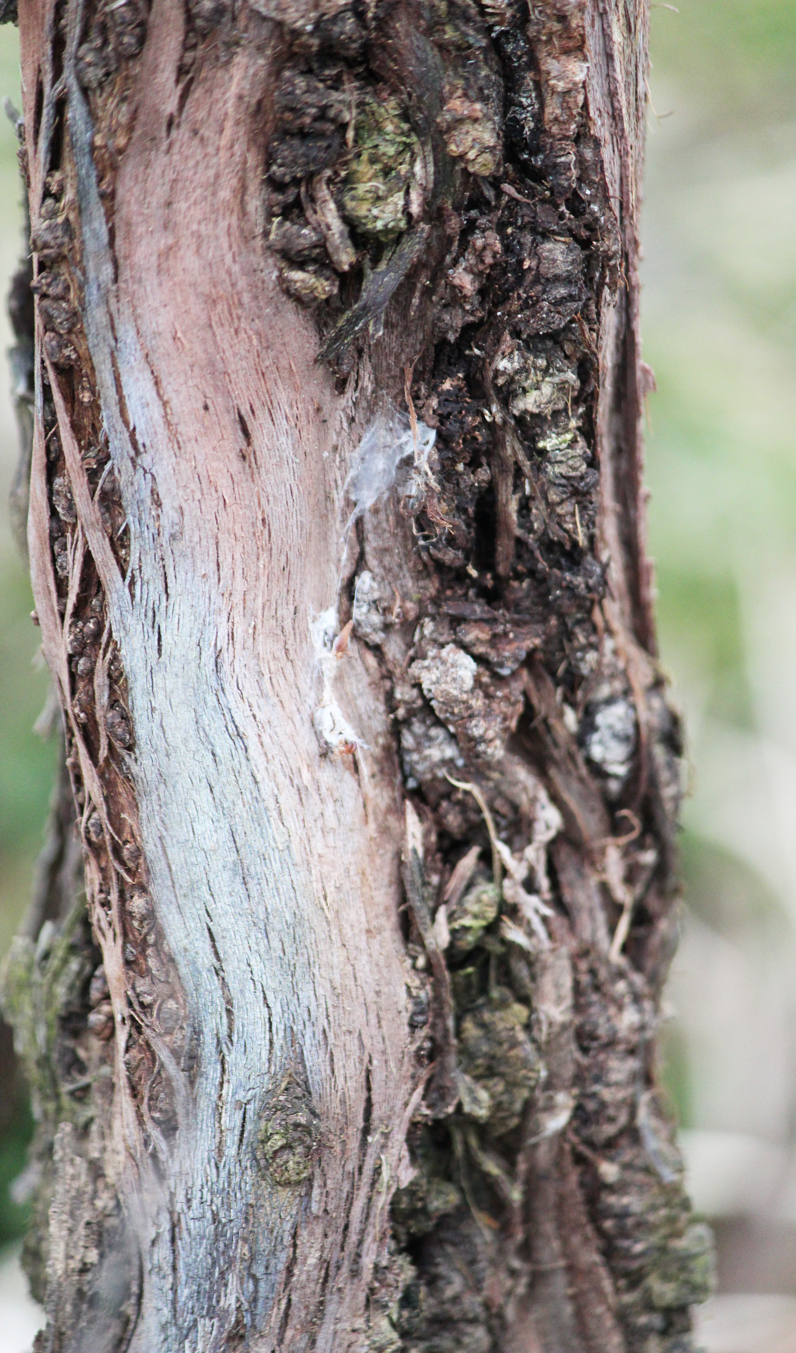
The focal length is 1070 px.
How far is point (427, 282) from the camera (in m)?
0.115
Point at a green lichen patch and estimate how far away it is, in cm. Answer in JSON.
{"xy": [381, 169], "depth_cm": 11.1}
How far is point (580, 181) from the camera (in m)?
0.114
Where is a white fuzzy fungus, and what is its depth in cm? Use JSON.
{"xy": [386, 459], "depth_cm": 12.1}
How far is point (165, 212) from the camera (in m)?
0.111
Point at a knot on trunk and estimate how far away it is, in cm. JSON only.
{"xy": [290, 1133], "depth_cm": 11.6}
